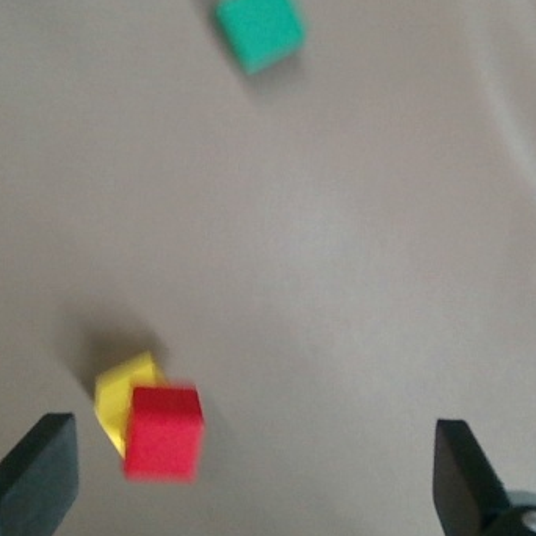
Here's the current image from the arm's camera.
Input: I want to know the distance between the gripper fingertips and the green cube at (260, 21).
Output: 32.8 cm
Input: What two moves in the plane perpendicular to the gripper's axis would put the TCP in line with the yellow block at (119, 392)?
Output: left: 12.5 cm; down: 9.3 cm
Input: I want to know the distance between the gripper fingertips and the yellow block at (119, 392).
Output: 33.5 cm
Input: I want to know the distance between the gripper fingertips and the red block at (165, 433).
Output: 28.3 cm
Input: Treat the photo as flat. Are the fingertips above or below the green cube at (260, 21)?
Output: below
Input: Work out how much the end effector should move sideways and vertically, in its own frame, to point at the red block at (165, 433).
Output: left: 8.0 cm; down: 10.5 cm
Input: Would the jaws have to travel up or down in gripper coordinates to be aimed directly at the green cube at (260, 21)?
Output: up
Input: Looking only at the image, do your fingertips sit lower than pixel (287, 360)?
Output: yes
